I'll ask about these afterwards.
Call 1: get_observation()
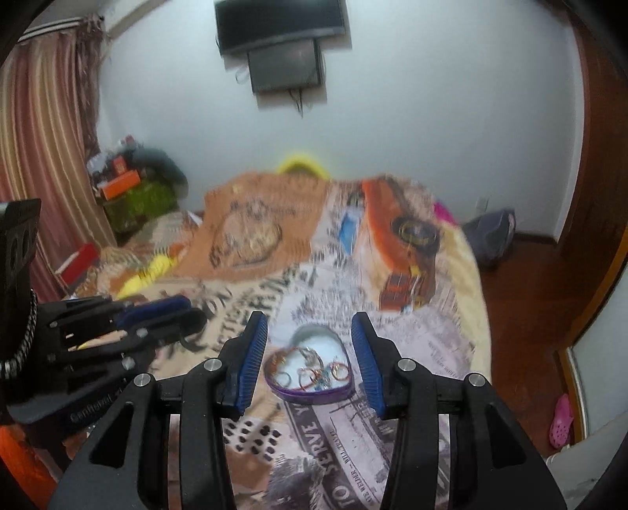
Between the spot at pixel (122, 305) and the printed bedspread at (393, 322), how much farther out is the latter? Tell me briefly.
by 19.2 cm
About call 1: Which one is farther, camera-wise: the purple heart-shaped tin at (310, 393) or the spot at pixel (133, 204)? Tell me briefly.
Looks like the spot at pixel (133, 204).
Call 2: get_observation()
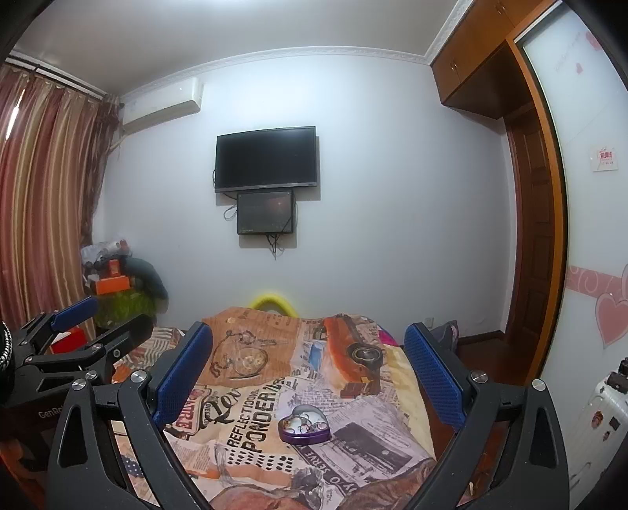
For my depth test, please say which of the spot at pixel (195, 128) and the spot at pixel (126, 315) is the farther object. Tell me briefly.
The spot at pixel (195, 128) is further away.
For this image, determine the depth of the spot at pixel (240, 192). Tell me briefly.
Estimated at 156.3 cm.
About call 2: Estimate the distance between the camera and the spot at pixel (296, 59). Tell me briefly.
The spot at pixel (296, 59) sits about 146.6 cm away.
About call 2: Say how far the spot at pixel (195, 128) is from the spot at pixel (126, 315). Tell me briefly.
Around 150.9 cm, point to point.
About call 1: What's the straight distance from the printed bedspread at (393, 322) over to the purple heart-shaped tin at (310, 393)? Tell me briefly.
roughly 15.4 cm
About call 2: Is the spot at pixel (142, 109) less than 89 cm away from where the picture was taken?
No.
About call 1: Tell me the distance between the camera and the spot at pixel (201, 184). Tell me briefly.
158.5 cm from the camera.
